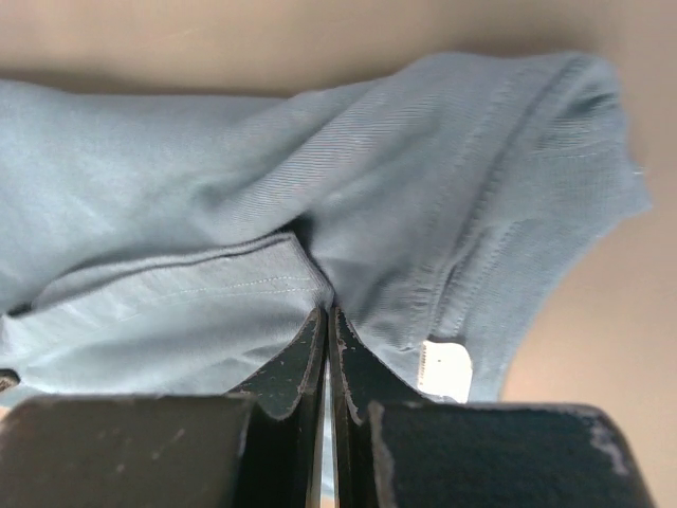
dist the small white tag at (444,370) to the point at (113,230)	14.0 cm
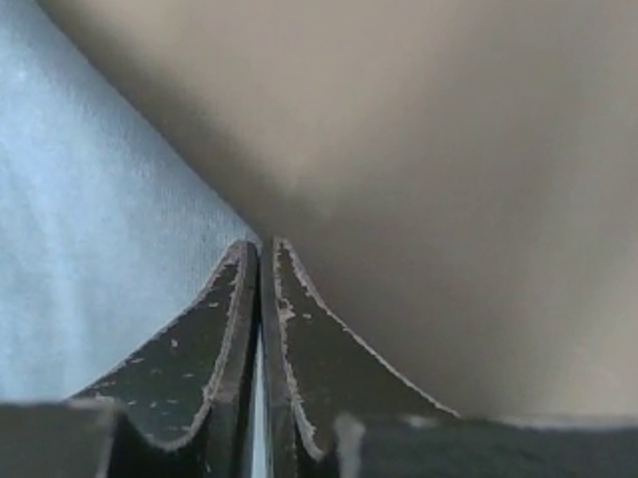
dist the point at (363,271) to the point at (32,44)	8.4 cm
